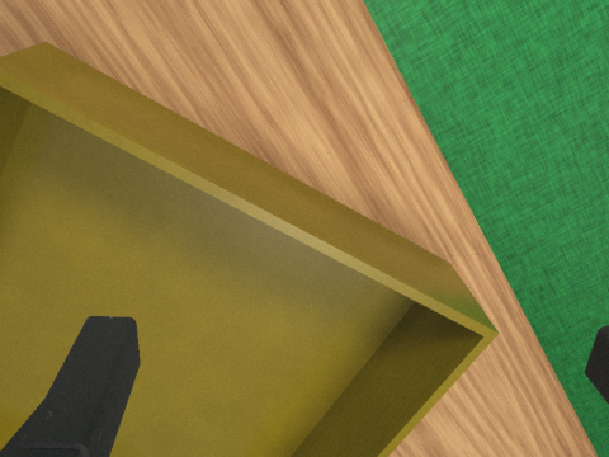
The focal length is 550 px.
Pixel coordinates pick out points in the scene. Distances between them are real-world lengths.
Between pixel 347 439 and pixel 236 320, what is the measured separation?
0.250 feet

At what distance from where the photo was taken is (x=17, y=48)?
206 mm

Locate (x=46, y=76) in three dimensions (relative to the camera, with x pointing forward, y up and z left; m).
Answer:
(0.175, 0.049, 0.084)

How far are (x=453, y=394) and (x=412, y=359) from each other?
2.62 inches

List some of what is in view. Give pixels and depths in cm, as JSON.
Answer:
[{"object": "bin", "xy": [168, 262], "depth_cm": 24.6}]

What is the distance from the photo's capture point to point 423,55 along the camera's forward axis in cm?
86.4

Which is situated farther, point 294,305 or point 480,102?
point 480,102

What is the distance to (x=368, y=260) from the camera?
0.656ft

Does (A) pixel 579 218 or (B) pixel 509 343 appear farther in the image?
(A) pixel 579 218

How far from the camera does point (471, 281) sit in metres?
0.268

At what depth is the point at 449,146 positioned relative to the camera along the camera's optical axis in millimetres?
931

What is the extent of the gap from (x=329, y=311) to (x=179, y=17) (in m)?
0.146

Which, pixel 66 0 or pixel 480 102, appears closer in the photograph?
pixel 66 0

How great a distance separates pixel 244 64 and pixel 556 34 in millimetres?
803

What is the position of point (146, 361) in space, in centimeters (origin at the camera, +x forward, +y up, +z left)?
(26.8, -6.5, 7.8)

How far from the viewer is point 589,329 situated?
1.117 metres

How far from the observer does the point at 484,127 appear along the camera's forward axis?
36.32 inches

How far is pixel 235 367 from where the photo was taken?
0.900ft
